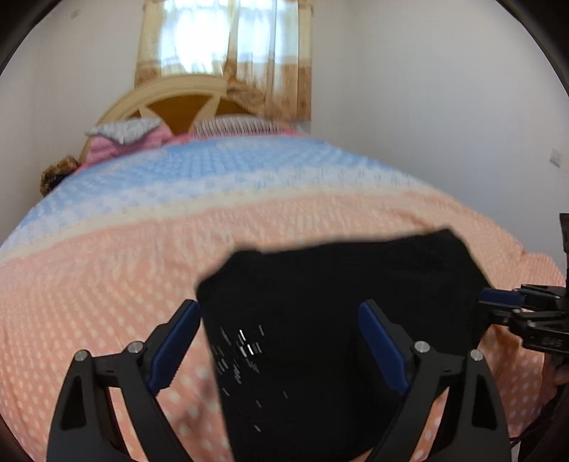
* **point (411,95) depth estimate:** 40.2 inches
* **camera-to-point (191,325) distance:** 3.8 inches
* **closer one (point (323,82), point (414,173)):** point (414,173)
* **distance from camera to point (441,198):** 20.2 inches
